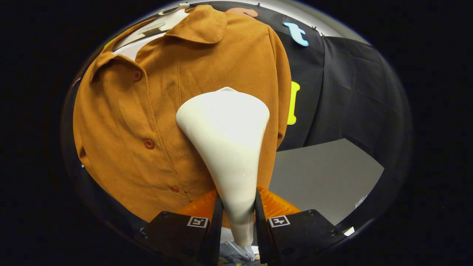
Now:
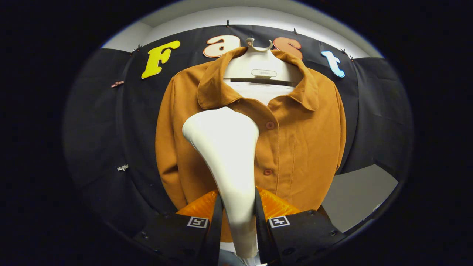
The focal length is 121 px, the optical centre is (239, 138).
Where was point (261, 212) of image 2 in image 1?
on the gripper
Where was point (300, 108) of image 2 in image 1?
[184, 44]
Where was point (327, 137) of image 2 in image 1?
[245, 82]
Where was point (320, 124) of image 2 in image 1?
[228, 63]
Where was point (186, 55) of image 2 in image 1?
out of view
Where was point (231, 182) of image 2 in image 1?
moved
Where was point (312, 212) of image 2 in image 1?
on the gripper
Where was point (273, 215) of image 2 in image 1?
on the gripper
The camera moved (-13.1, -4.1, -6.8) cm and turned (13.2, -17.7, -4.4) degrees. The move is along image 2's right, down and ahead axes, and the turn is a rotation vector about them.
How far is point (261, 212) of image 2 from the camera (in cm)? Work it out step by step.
Match in image 1: it moves with the camera, so can't triangulate
Depth by eye: about 8.1 cm
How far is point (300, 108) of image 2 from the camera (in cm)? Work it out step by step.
Match in image 1: (184, 44)
Lens distortion: too large to triangulate
Depth by eye: about 19.3 cm
